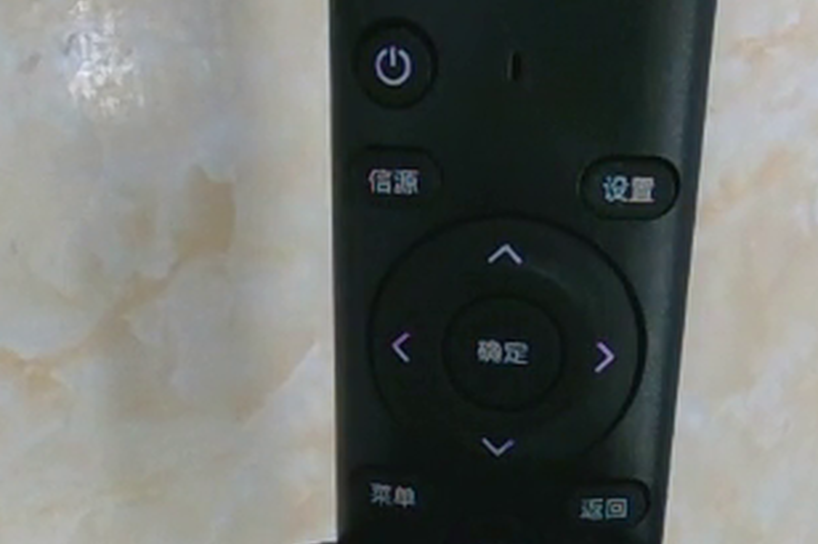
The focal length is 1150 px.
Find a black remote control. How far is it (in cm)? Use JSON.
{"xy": [521, 67], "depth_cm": 11.4}
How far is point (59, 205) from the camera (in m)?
0.25
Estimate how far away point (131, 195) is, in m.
0.26
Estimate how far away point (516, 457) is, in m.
0.13
